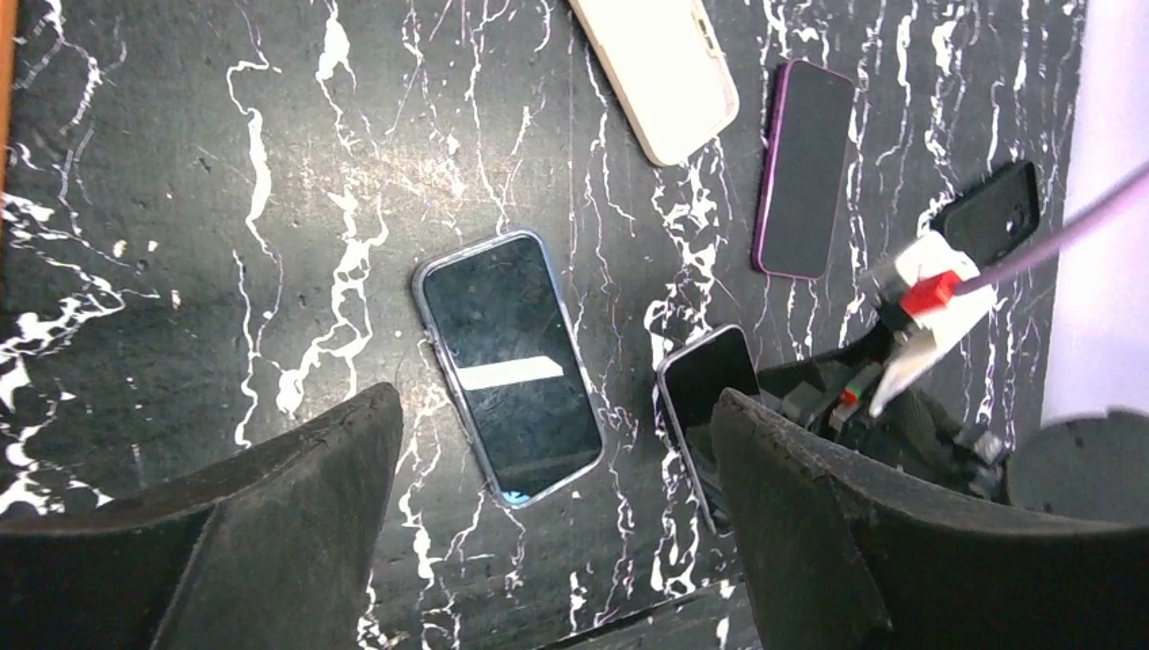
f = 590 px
Camera-to-purple-rimmed phone at (802, 171) range? Use centimetres. Around 41.1 cm.
How long would a straight line from the purple-rimmed phone at (802, 171) to the black case at (989, 209) be? Use centimetres. Close to 25.1 cm.
How long is the purple-rimmed phone at (802, 171) in actual size? Use centimetres. I make the purple-rimmed phone at (802, 171) about 14.6 cm.
